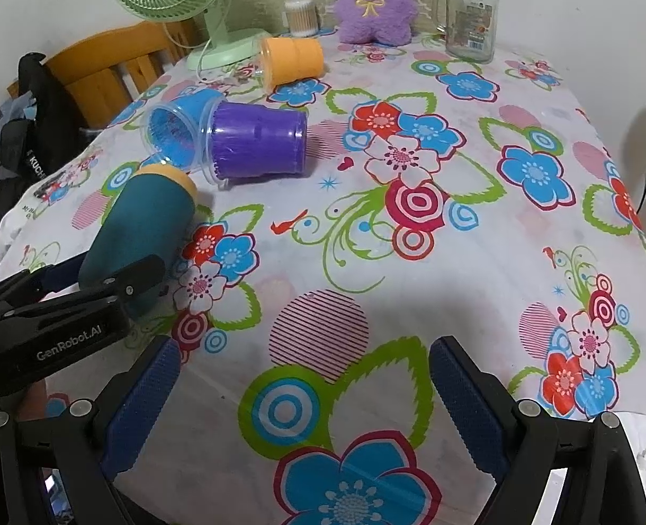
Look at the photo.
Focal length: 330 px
### From where this photo was taken, how far away is the floral tablecloth at column 413, row 258 in metres?
0.212

### Depth estimate for the teal cup at column 143, row 226, please. Use metres.
0.194

### Distance of the surface at column 43, row 253 from the lens in metres?
0.267

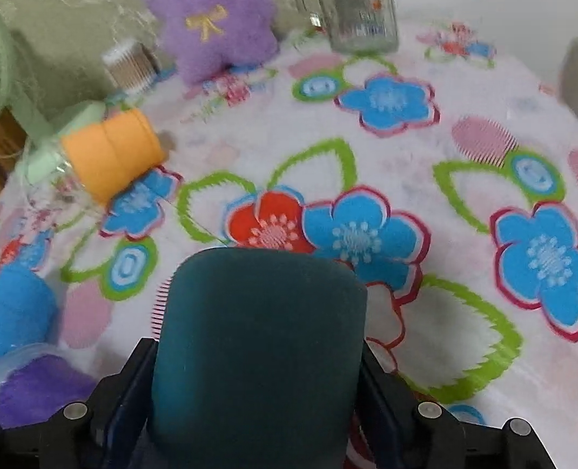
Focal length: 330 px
### From where this photo was taken, how far away is the dark teal cup at column 255, row 403 in metres?
0.075

### Depth estimate for the surface at column 180, row 130, please. Use metres.
0.298

### Distance of the surface at column 288, row 406 from the lens in metres?
0.076

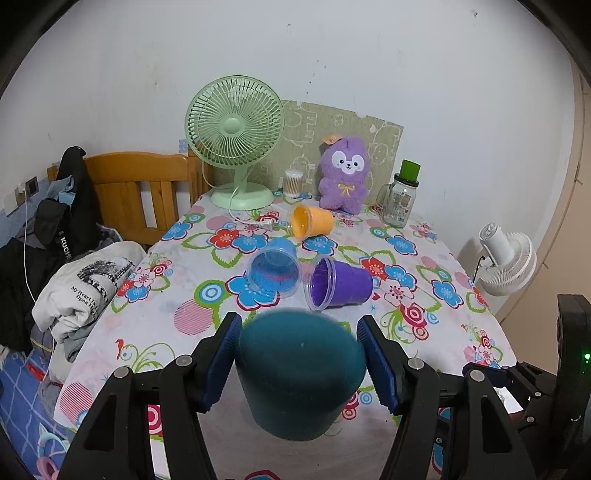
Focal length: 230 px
### From where this photo was taken, how far away is the dark teal cup at column 299, row 373 in metres?
0.079

### Depth estimate for the orange cup at column 310, row 220, please. Use metres.
0.421

### Distance of the purple cup at column 338, row 283 from the lens in metres?
0.285

